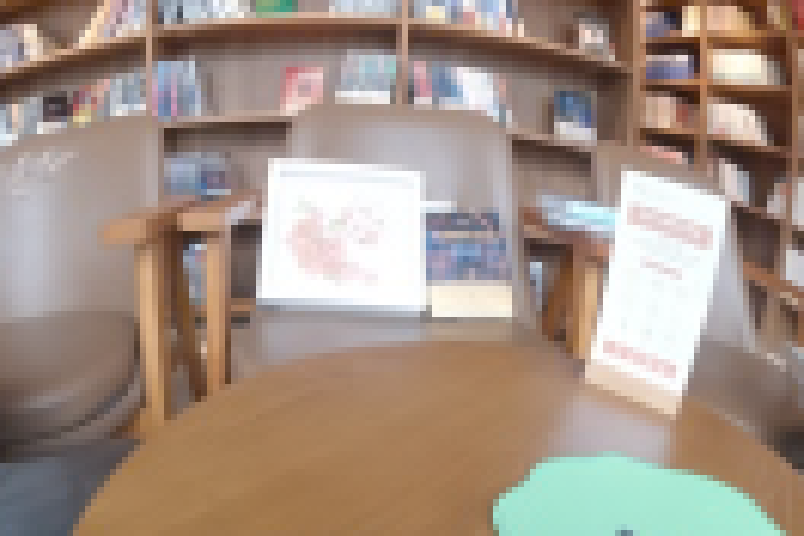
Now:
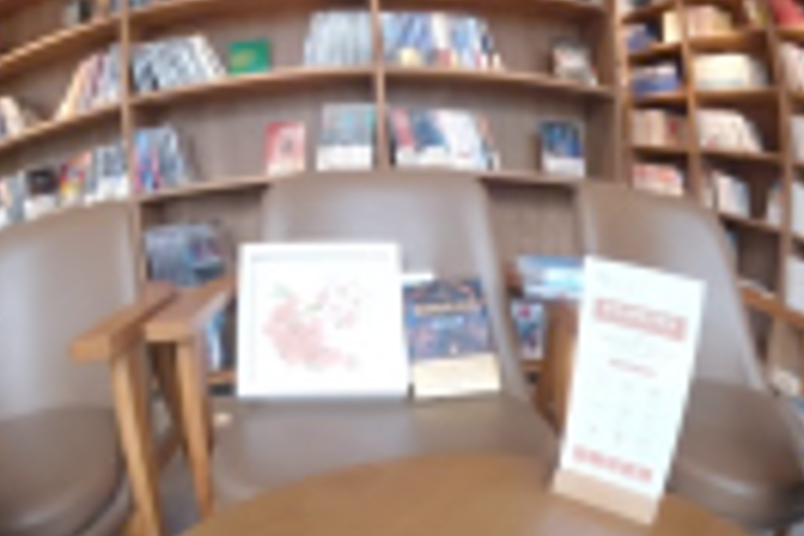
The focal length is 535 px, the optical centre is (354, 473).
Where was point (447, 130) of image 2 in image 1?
[465, 86]
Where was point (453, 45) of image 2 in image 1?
[479, 8]
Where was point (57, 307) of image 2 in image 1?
[76, 211]
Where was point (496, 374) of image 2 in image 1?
[509, 302]
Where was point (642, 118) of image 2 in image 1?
[653, 101]
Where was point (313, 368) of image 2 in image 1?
[333, 280]
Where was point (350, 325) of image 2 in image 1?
[371, 243]
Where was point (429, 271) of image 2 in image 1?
[450, 201]
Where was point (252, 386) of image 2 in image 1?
[273, 291]
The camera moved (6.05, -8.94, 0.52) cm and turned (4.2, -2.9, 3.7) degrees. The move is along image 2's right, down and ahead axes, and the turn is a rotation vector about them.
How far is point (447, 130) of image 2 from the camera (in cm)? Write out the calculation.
In image 1: (465, 86)
Lens distortion: too large to triangulate
Depth by eye ≈ 153.3 cm
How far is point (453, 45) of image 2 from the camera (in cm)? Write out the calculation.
In image 1: (479, 8)
Lens distortion: too large to triangulate
Depth by eye ≈ 133.5 cm
